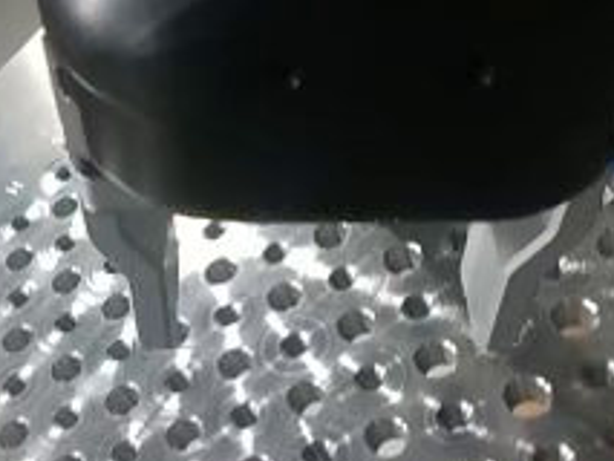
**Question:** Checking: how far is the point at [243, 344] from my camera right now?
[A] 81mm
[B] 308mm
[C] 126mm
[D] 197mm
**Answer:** D

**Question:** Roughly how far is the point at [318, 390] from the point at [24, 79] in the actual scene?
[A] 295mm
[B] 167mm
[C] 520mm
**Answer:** B

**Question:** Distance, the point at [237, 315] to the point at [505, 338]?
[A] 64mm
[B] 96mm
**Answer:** A

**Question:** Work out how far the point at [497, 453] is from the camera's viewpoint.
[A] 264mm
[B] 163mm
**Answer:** B

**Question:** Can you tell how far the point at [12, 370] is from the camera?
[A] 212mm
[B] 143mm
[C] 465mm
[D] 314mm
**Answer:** A

